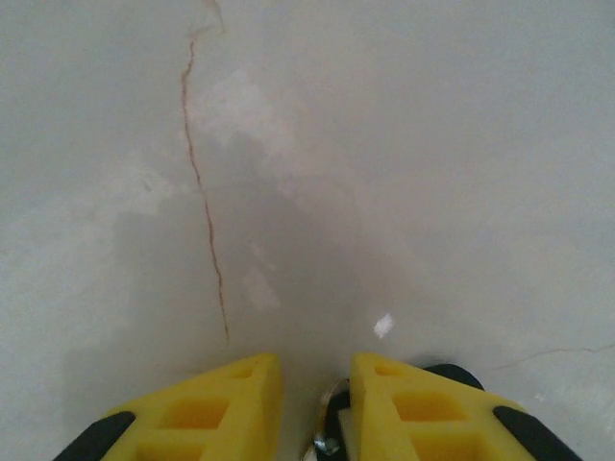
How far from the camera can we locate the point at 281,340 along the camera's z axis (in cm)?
9.5

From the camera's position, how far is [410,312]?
0.348ft

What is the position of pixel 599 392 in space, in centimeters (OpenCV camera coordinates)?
(9.9, 5.5, 12.7)

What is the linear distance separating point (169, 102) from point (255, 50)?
2.5 centimetres

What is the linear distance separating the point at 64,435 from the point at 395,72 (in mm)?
120

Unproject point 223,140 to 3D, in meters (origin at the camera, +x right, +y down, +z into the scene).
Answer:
(-0.020, -0.022, 0.091)

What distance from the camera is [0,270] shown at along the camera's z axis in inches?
3.06

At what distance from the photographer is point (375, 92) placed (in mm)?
104

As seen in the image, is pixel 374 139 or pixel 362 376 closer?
pixel 362 376

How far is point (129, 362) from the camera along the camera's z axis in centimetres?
8.5

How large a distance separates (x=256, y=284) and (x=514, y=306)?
3.21 inches

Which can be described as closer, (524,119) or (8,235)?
(8,235)

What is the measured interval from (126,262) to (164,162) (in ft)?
0.080

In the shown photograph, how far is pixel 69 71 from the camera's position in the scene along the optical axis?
82 mm

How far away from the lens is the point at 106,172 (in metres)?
0.084

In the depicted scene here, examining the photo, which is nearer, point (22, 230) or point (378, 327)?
point (22, 230)

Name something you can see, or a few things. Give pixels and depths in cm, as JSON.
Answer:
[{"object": "small silvery metal key", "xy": [327, 437], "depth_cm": 9.0}, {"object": "thin reddish crack", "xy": [197, 182], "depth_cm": 9.0}]

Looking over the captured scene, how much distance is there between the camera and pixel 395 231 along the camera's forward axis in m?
0.105
